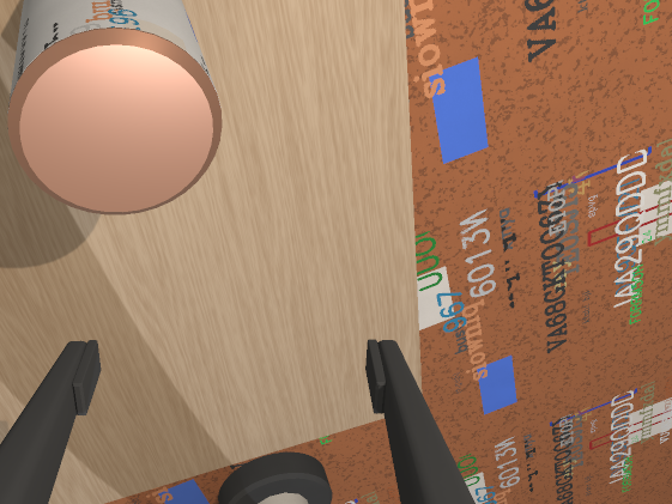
offset from gripper axis to the can at pixel column 110, row 85:
left by 5 cm, up by 3 cm
the surface at column 115, row 433 alignment move from the gripper's centerline:
left by 10 cm, down by 26 cm
the surface at column 622, row 44 side relative to gripper (left/right):
right
forward reach from the jaw tips to the can at pixel column 110, row 85:
11 cm
remaining stroke from fingertips to the surface at column 115, row 433:
26 cm
the surface at column 303, row 117 separation from fingertips:
26 cm
fingertip plane to the surface at column 622, row 44:
29 cm
